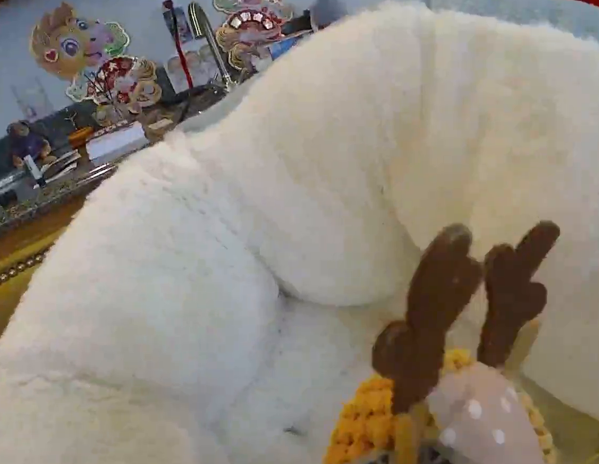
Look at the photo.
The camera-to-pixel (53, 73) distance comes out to 167 centimeters.
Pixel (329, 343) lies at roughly 38 centimeters from the camera.
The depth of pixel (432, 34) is 22 centimeters.
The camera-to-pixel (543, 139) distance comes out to 20 centimeters.
